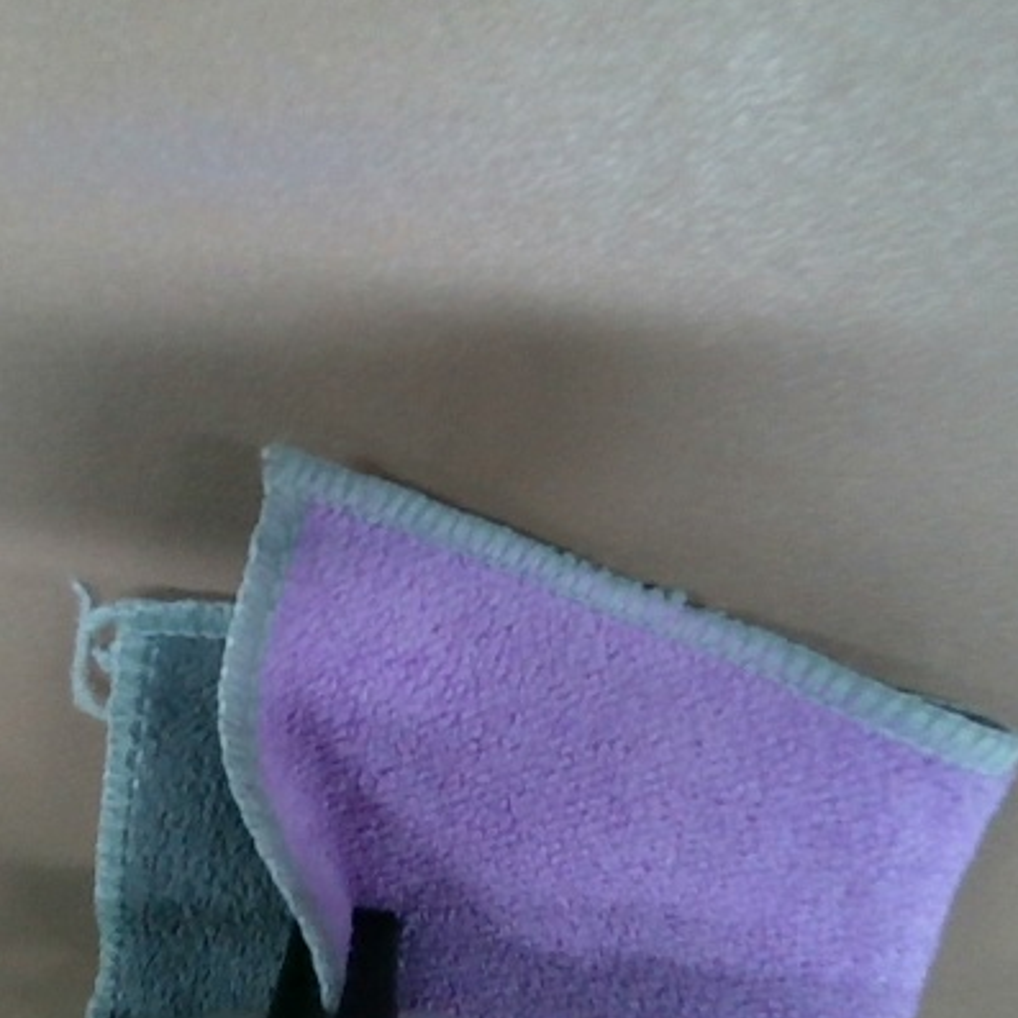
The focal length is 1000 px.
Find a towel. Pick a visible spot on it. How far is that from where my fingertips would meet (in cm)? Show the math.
Where the fingertips would meet: at (348, 962), depth: about 16.4 cm
Towel: at (660, 839), depth: about 14.0 cm
Forward = object depth - fingertip depth = 14.0 - 16.4 = -2.4 cm
Right of the fingertips: about 4.6 cm
Down from the fingertips: about -2.6 cm
Straight-line distance = sqrt(forward^2 + right^2 + down^2) = sqrt((-2.4)^2 + 4.6^2 + (-2.6)^2) = 5.8 cm
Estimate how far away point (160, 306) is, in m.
0.133
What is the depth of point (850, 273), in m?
0.120
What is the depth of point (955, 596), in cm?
13.0
